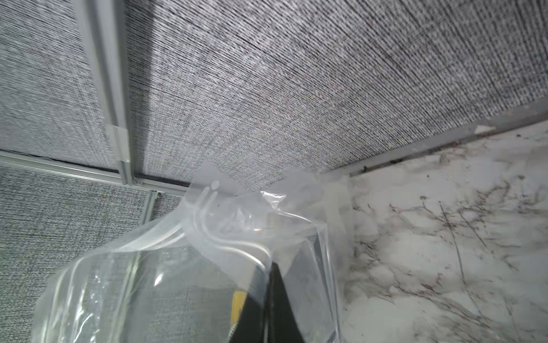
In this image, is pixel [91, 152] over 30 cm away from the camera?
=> yes
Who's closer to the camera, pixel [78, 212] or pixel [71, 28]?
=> pixel [71, 28]
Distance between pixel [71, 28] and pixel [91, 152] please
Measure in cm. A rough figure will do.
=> 46 cm
